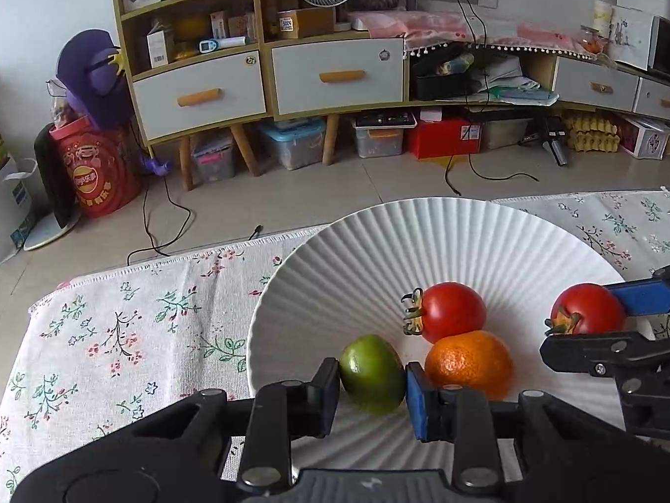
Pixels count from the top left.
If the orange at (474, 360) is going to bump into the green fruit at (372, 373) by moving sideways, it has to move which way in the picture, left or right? left
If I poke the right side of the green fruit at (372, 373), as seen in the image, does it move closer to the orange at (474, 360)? no
